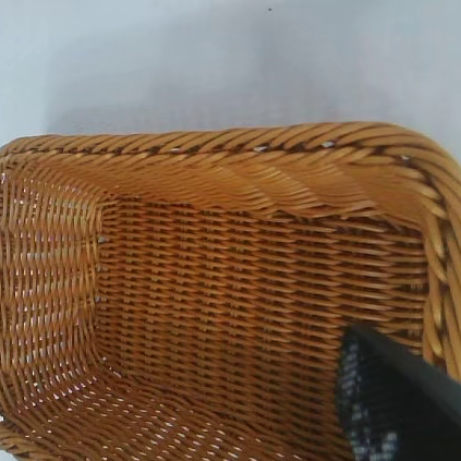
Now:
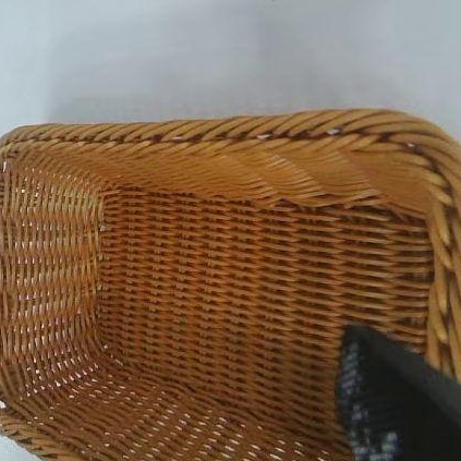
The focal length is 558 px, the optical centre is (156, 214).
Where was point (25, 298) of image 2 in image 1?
[23, 309]
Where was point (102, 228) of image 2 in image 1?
[101, 239]
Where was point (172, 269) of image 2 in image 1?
[170, 280]
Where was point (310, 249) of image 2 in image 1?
[307, 260]
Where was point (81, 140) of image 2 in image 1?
[79, 151]
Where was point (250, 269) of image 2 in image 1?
[247, 280]
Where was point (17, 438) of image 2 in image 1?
[15, 452]
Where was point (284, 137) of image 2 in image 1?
[280, 150]
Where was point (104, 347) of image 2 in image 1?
[102, 359]
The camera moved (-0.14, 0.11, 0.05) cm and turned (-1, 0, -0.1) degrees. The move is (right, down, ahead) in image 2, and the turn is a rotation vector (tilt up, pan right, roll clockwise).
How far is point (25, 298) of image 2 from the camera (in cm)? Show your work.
In image 1: (23, 309)
Lens distortion: small
Without the rotation = (23, 309) rotated by (1, 0, 0.1) degrees = (23, 299)
Disparity in x = 23 - 25 = -2 px, too small to triangulate
Depth ≈ 36.9 cm
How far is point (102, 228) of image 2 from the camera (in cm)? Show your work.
In image 1: (101, 239)
Lens distortion: small
Without the rotation = (101, 239) rotated by (1, 0, 0.1) degrees = (101, 229)
Disparity in x = 101 - 102 = -1 px, too small to triangulate
Depth ≈ 38.9 cm
